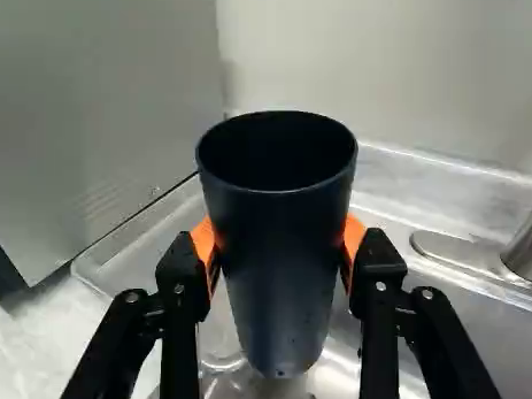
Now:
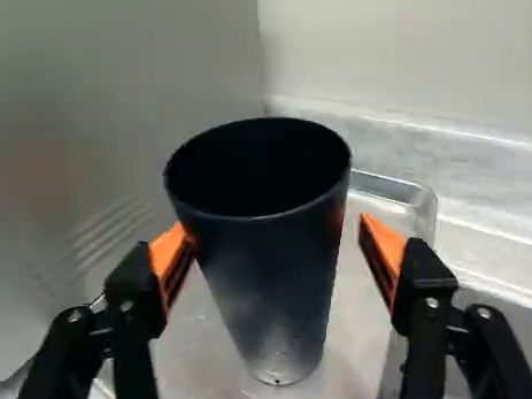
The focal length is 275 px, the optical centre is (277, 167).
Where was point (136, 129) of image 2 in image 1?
[128, 130]
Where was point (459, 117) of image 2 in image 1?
[362, 132]
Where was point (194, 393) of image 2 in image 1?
hidden
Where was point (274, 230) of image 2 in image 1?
moved
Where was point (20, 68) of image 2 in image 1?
[65, 92]
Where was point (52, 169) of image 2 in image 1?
[76, 152]
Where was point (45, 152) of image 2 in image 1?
[73, 141]
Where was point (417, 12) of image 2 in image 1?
[331, 58]
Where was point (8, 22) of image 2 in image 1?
[61, 68]
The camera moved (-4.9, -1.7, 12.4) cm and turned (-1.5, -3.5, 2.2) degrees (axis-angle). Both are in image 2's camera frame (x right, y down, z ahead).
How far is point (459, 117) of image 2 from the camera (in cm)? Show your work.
In image 1: (362, 132)
Lens distortion: small
With the camera's turn undone = (362, 132) rotated by (1.5, 3.5, -2.2) degrees = (380, 120)
Shift in x = 380 - 459 = -79 px
Pixels from centre = 380 - 277 = 103 px
Depth = (focal length * move right - pixels from centre * move ahead) / shift = (275 * (-4.9) - 103 * 12.4) / (-79) = (-1347.5 - 1277.2) / (-79) = -2624.7 / (-79) = 33.2 cm
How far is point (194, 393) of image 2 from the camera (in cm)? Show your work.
In image 1: hidden, so can't triangulate
Depth by eye: about 19.2 cm
